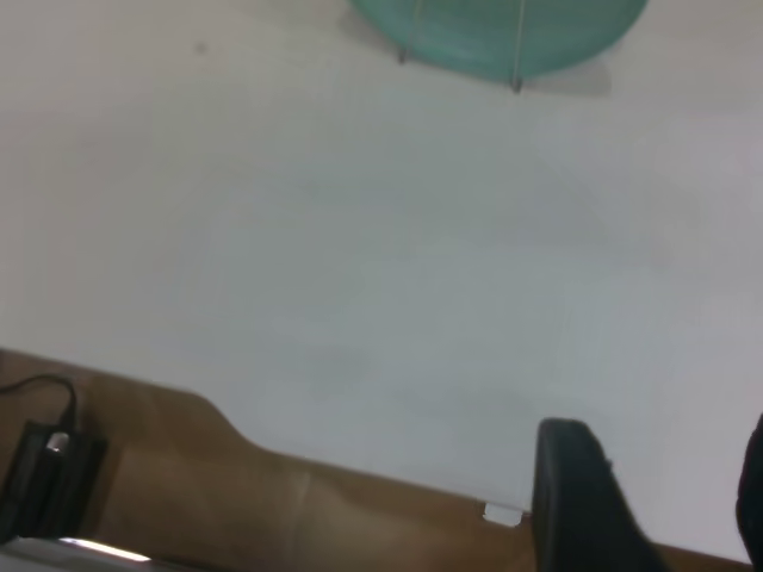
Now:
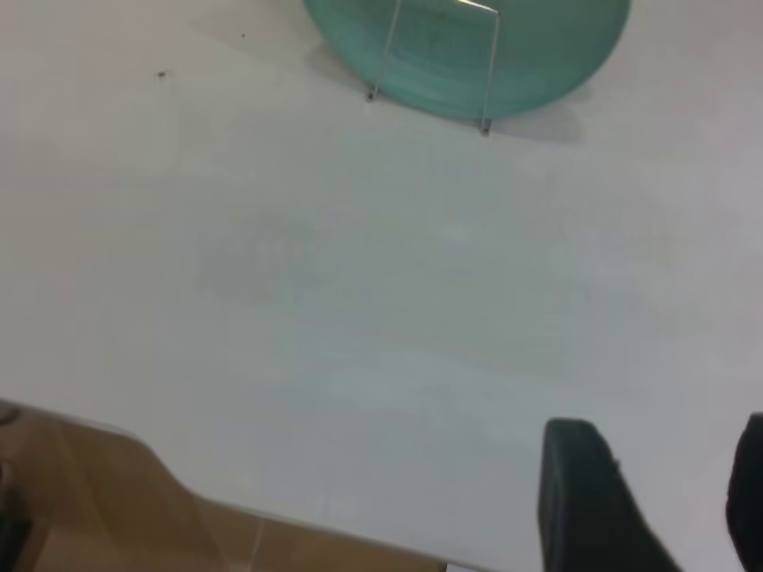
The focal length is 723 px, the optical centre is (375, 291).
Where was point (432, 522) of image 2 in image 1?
[468, 468]
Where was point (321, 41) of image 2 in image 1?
[352, 2]
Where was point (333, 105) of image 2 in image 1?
[366, 69]
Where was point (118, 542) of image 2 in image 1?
[187, 458]
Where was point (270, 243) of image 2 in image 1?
[312, 213]
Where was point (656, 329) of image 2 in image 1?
[681, 283]
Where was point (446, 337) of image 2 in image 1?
[479, 298]
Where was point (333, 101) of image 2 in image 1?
[366, 66]
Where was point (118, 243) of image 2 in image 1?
[173, 218]
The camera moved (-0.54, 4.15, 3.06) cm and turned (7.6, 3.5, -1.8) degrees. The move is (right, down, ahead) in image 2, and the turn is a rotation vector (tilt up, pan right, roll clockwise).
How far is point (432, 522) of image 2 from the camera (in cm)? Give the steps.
Same point in image 1: (468, 468)
Lens distortion: small
Corrected for the turn = (468, 468) rotated by (-7.6, -3.5, 1.8) degrees = (419, 575)
Disparity in y = 575 - 522 = 53 px
Pixels from centre = 575 - 291 = 284 px
Depth = (focal length · move down - pixels from centre · move ahead) / disparity = (723 · 4.15 - 284 · 3.06) / 53 = (3000.45 - 869.04) / 53 = 2131.41 / 53 = 40.2 cm
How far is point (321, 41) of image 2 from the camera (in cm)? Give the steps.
Same point in image 1: (352, 2)
Lens distortion: small
Corrected for the turn = (352, 2) rotated by (-7.6, -3.5, 1.8) degrees = (317, 106)
Disparity in y = 106 - 41 = 65 px
Pixels from centre = 106 - 291 = -185 px
Depth = (focal length · move down - pixels from centre · move ahead) / disparity = (723 · 4.15 - (-185) · 3.06) / 65 = (3000.45 - (-566.1)) / 65 = 3566.55 / 65 = 54.9 cm
